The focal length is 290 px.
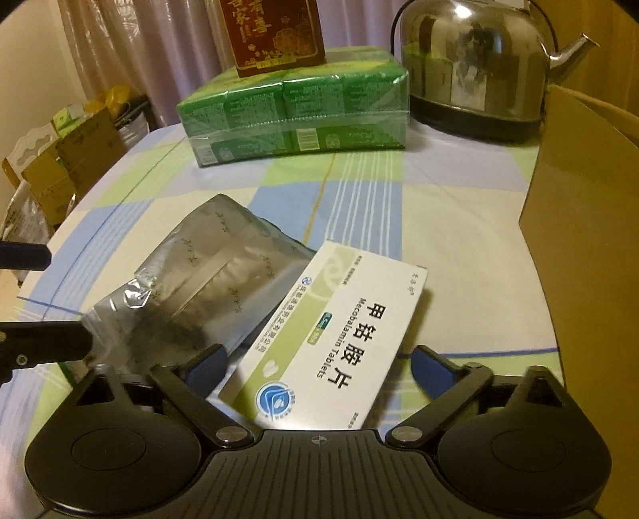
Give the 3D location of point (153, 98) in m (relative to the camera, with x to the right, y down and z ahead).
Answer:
(-0.822, -0.893, 1.143)

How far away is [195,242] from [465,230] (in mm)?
200

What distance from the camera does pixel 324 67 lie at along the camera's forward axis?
0.28m

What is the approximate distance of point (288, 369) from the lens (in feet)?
0.47

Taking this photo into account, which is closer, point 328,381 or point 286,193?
point 328,381

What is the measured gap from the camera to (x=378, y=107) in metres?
0.27

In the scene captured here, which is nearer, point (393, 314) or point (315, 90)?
point (393, 314)

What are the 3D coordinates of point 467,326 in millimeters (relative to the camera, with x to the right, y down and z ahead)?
(93, 31, 168)

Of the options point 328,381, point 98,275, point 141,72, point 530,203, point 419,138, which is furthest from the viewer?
point 141,72

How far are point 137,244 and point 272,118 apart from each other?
19.7cm

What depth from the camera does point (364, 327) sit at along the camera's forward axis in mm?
152

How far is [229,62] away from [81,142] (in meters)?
0.71

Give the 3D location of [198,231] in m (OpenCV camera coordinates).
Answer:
(-0.071, -0.027, 0.169)

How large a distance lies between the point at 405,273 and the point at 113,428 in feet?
0.52

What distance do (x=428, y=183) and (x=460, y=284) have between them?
12.2 cm

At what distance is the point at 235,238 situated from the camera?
18.0 cm

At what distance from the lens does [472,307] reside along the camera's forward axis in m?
0.17

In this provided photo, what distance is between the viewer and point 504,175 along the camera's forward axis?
0.864 ft

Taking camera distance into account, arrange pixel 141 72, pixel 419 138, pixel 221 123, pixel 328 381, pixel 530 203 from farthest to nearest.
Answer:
pixel 141 72 > pixel 419 138 > pixel 221 123 > pixel 530 203 > pixel 328 381

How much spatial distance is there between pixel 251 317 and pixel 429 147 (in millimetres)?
279

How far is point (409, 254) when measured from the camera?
212 mm

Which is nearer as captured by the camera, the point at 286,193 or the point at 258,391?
the point at 258,391

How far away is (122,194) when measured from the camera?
1.164ft
